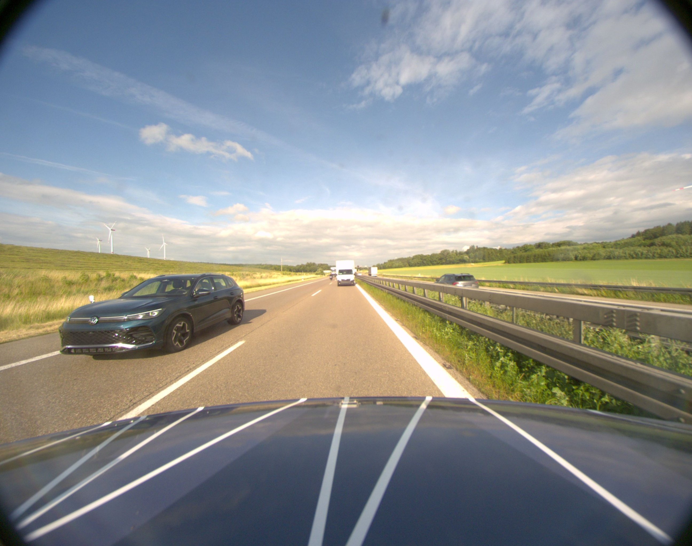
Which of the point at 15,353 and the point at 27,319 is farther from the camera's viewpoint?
the point at 27,319

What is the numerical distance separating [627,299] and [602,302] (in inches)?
94.6

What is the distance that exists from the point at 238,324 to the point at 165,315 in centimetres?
316

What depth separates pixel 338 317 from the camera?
8.86 meters

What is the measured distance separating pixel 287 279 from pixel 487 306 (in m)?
49.8

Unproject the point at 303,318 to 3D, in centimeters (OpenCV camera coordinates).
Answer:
(-163, 160, 909)

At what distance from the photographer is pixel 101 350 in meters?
4.20

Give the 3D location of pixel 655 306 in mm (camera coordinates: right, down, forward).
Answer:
(14284, 1432, 11271)

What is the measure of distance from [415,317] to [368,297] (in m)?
8.65

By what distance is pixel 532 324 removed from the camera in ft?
10.3

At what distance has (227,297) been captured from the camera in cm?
721

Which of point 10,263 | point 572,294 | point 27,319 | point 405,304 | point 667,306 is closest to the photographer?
point 405,304

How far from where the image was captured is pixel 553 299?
14566 mm

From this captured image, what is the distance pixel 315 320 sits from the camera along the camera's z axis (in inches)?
337

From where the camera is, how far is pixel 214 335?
7.00 meters

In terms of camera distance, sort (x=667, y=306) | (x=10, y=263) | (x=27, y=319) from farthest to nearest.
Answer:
(x=10, y=263), (x=667, y=306), (x=27, y=319)

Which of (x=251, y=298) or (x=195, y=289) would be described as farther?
(x=251, y=298)

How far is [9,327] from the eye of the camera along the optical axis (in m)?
9.05

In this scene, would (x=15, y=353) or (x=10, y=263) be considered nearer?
(x=15, y=353)

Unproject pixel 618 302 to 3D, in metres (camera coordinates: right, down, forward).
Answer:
(14.52, 1.43, 13.03)

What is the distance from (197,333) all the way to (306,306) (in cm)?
659

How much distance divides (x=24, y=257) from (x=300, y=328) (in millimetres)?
55983

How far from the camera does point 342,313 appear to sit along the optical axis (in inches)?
396
